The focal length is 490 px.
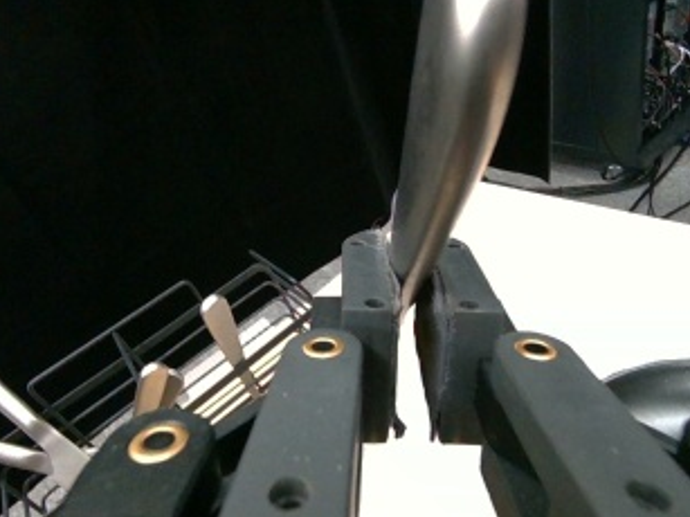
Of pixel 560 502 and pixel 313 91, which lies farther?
pixel 313 91

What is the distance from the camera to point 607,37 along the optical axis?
1.27 meters

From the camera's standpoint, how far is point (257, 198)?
1202 mm

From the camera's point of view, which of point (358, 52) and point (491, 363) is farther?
point (358, 52)

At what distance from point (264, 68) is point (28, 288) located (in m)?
0.67

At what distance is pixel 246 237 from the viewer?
1217 millimetres

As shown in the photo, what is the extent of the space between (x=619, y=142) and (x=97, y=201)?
1.39 meters

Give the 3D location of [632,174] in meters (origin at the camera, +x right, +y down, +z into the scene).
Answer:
(0.883, -0.259, 1.461)

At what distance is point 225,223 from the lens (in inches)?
46.11

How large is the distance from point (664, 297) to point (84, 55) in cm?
96.7

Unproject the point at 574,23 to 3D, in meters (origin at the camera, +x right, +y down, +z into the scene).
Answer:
(0.634, -0.650, 1.317)

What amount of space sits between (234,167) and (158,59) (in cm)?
27.5

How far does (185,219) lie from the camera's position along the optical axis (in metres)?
1.10

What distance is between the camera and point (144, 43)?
94.1 centimetres

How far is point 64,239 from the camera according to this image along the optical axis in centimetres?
95.9

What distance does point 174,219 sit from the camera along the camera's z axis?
3.566 ft

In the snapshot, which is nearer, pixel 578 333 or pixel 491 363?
pixel 491 363
